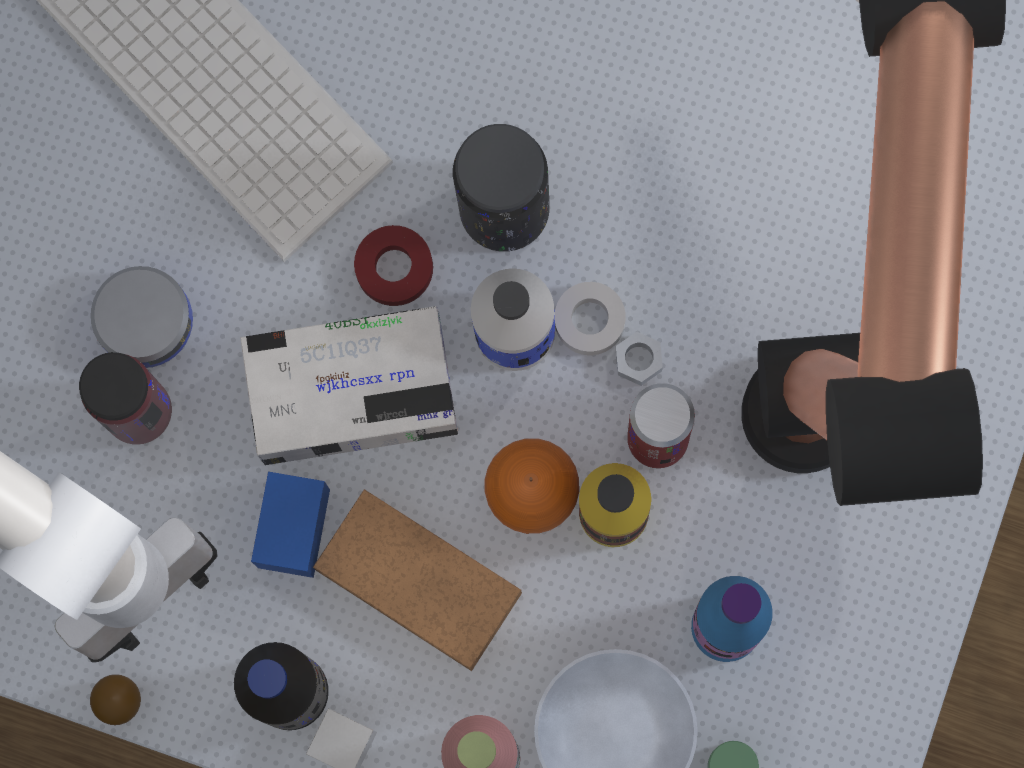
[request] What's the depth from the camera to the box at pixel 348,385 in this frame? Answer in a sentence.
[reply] The depth of the box at pixel 348,385 is 7.7 feet.
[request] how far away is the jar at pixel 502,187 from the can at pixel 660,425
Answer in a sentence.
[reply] The distance of the can at pixel 660,425 from the jar at pixel 502,187 is about 0.8 feet.
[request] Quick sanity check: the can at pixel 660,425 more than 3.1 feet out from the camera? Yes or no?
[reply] Yes
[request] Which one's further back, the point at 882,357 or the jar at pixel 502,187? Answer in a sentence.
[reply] Comparing the jar at pixel 502,187 and the point at 882,357, the more distant object is the jar at pixel 502,187.
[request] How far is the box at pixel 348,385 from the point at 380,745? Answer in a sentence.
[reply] The straight-line distance between the box at pixel 348,385 and the point at 380,745 is 1.0 feet.
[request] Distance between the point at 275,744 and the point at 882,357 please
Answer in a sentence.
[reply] The vector from the point at 275,744 to the point at 882,357 has a length of 2.7 feet.
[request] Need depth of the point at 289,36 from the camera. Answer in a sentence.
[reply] The point at 289,36 lies at roughly 8.1 feet from the camera.
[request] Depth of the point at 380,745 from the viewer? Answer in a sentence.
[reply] The distance from the camera to the point at 380,745 comes out to 7.7 feet.
